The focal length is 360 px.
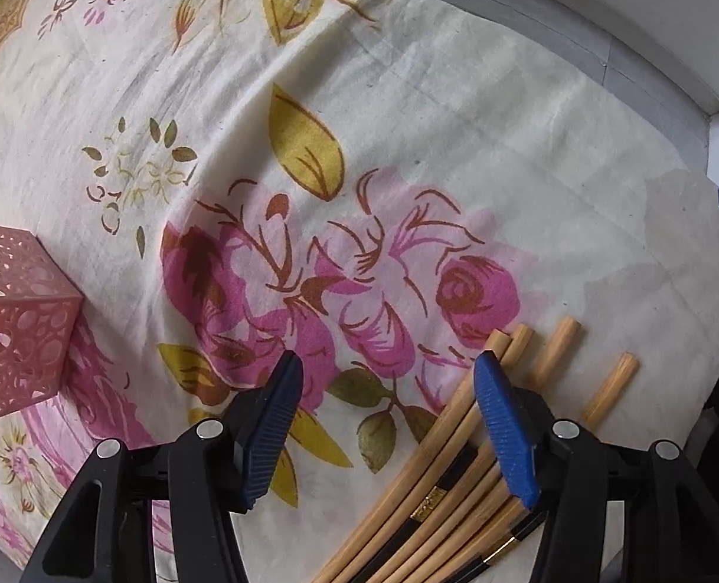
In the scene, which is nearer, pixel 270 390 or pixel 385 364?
pixel 270 390

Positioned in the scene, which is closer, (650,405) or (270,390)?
(270,390)

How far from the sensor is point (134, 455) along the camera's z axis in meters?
0.073

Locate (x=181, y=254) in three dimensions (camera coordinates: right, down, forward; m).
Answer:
(-0.070, -0.013, 0.130)

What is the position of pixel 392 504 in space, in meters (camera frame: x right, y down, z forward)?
(0.012, 0.091, 0.135)

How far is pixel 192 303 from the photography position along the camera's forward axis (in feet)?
0.449

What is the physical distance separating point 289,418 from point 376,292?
5.6cm

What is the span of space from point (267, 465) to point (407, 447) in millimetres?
70

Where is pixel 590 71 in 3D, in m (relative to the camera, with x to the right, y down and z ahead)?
(0.363, -0.350, 0.415)

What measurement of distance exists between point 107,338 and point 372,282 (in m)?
0.130

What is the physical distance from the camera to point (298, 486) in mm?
142

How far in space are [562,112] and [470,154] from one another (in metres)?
0.049

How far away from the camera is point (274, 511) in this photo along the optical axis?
143 mm

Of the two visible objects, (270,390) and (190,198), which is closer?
(270,390)

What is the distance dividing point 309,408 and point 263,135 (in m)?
0.109

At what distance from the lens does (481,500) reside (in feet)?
0.439

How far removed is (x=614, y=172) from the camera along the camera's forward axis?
0.405 ft

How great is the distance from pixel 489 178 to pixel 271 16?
0.123 m

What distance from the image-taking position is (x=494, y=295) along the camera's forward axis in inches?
5.17

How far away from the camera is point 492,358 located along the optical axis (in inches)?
4.46

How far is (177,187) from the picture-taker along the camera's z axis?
138 millimetres
